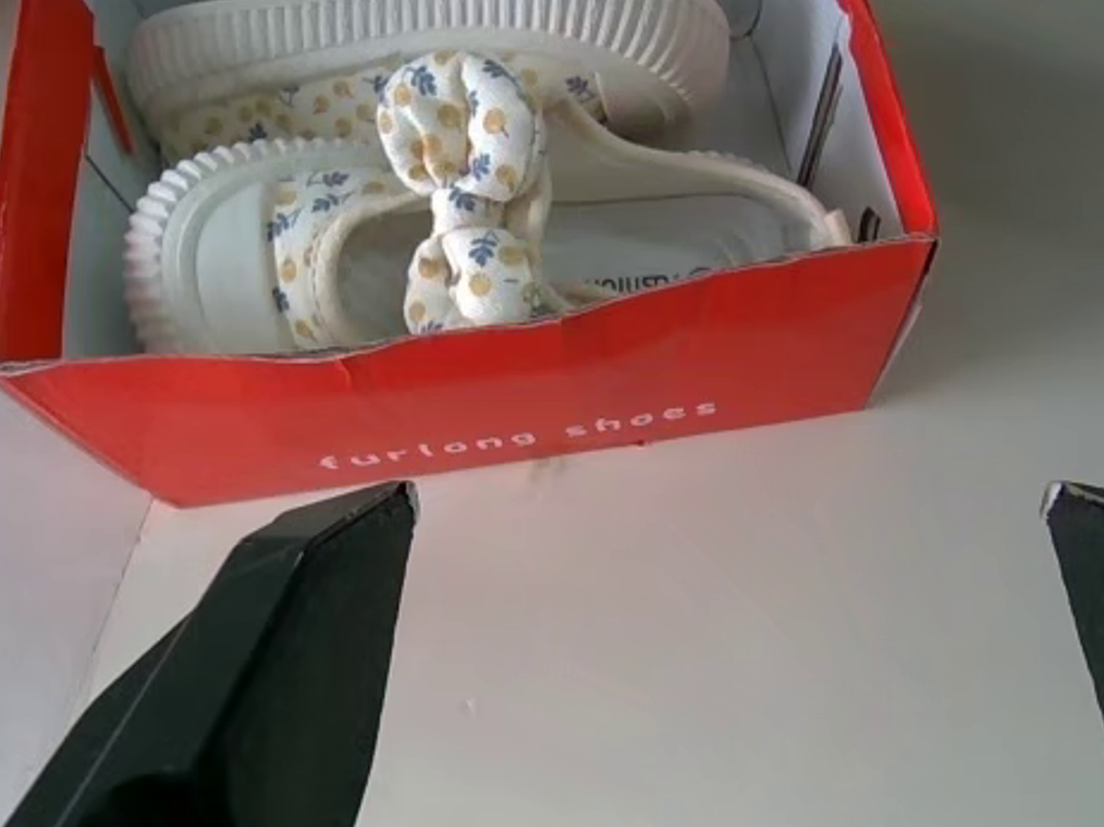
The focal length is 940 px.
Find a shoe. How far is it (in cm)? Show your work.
Pixel: (299, 63)
Edge pixels: (129, 68), (727, 34)
Span in the image = sqrt((727 - 129)^2 + (68 - 34)^2) = 599 px
True span: about 15.4 cm
Depth = focal length * true span / span in the image = 940 * 15.4 / 599 = 24.2 cm
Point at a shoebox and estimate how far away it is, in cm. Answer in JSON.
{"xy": [792, 338], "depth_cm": 20.7}
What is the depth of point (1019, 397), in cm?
25.7
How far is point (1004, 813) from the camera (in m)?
0.216
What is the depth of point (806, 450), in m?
0.252
